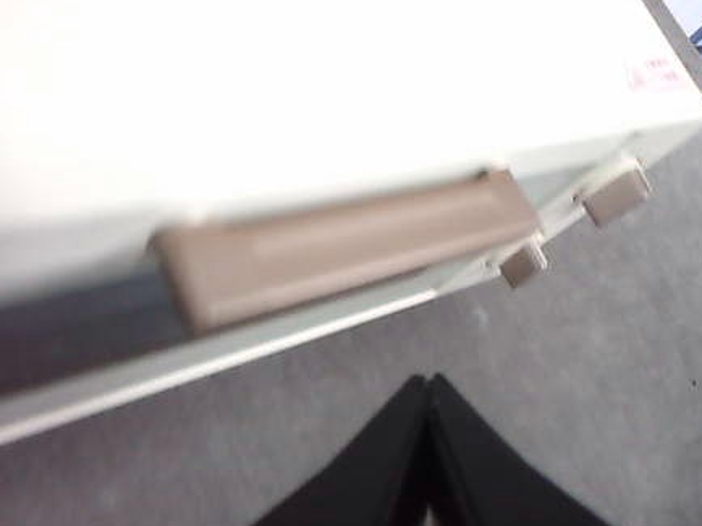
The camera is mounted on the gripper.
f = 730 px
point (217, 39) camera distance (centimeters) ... 21
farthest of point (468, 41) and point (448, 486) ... point (468, 41)
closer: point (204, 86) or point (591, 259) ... point (204, 86)
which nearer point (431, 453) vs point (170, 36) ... point (431, 453)
